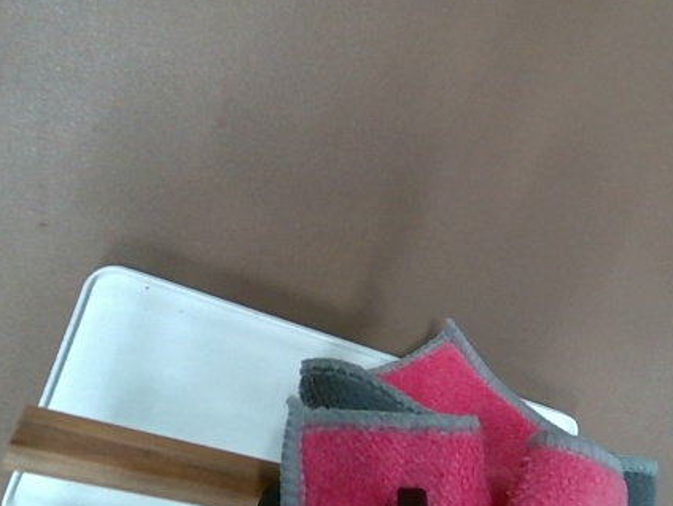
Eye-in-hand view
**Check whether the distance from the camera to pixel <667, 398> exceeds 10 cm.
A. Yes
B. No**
A

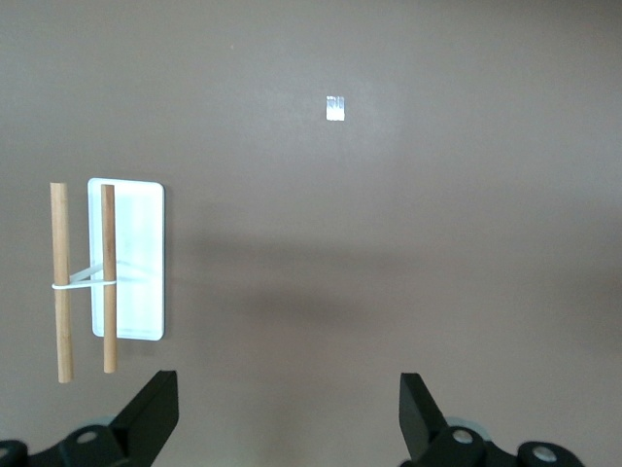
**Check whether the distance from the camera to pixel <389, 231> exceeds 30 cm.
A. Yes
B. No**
A

